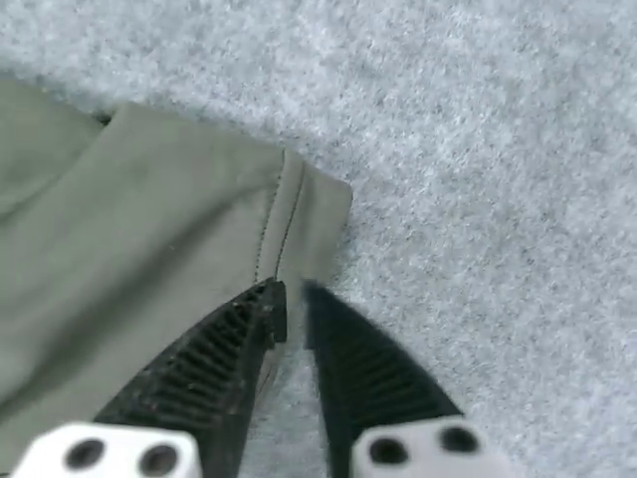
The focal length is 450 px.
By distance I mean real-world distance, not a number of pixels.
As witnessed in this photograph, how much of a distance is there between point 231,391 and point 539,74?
0.17 metres

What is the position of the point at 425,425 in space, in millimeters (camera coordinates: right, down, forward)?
(19, 33, 78)

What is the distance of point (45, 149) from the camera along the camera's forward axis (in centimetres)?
13.6

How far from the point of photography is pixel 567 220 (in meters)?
0.20

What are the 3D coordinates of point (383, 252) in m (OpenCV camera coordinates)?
(0.028, 0.008, 0.182)

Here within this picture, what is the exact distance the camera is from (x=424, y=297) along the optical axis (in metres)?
0.19

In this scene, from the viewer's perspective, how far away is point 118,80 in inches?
5.84

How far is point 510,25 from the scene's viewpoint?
0.17 m

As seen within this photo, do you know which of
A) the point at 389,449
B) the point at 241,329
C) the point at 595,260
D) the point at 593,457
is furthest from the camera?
the point at 593,457

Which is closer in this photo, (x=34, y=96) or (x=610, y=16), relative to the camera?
(x=34, y=96)

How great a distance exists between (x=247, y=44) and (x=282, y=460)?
166 millimetres

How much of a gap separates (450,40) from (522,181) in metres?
0.07

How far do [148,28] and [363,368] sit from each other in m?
0.12

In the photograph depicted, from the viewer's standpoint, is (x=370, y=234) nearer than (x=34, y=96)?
No

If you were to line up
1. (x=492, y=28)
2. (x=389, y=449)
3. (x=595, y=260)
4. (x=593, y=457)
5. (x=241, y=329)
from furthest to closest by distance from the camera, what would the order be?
1. (x=593, y=457)
2. (x=595, y=260)
3. (x=492, y=28)
4. (x=241, y=329)
5. (x=389, y=449)

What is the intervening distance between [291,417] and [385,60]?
0.15 m

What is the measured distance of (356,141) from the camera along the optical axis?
169mm

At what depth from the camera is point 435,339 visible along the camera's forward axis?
0.645 ft

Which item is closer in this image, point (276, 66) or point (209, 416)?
point (209, 416)

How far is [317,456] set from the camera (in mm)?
197

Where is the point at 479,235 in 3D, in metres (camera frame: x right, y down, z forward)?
(0.069, 0.001, 0.190)

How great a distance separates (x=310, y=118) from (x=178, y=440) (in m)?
0.12

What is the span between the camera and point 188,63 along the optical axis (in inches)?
5.97
